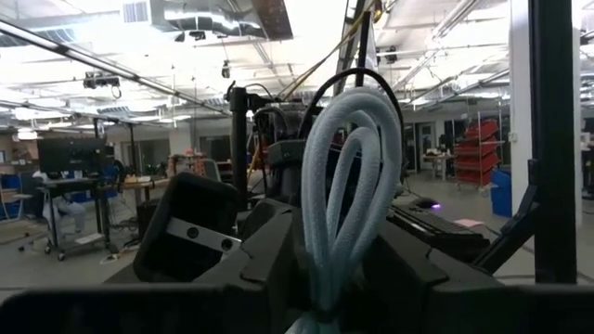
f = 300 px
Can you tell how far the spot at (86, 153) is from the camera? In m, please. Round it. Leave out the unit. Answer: 4.0
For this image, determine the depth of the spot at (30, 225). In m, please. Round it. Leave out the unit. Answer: 4.5
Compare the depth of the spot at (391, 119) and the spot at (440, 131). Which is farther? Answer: spot at (440, 131)
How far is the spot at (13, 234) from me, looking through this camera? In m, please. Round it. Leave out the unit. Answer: 4.4
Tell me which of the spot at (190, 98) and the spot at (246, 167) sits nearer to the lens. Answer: spot at (246, 167)
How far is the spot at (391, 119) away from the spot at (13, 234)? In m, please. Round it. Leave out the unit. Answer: 6.1
